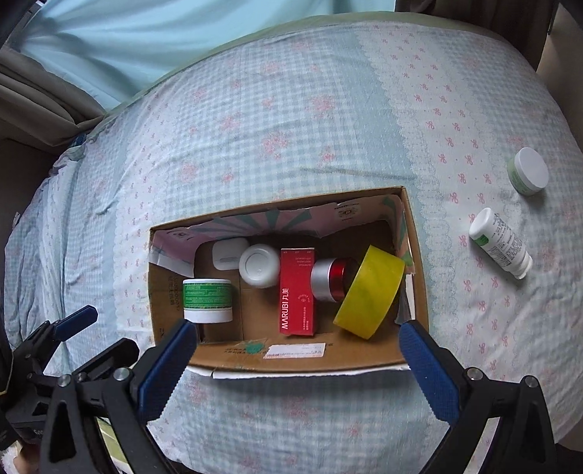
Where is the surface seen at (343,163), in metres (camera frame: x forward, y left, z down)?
(0.325, -0.073, -0.104)

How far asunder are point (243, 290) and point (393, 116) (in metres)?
0.350

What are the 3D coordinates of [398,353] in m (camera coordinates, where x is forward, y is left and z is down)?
(0.190, -0.101, 0.108)

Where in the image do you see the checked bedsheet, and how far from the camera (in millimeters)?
(296, 124), 358 millimeters

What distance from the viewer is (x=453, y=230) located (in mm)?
269

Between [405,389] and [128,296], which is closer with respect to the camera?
[405,389]

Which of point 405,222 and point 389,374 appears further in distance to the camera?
point 389,374

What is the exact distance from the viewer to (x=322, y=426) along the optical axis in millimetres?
258

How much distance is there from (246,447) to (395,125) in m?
0.566

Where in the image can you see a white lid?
[530,171]

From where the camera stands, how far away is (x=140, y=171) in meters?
0.455

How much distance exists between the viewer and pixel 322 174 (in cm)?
33.1

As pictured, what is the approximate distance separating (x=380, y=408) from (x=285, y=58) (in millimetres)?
634

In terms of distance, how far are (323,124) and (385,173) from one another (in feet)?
0.409

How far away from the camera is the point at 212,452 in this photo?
0.926 ft

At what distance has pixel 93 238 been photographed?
0.483 m

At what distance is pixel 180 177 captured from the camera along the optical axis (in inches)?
16.09

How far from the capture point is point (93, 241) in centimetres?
47.9

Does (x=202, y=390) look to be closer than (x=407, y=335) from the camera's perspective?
No
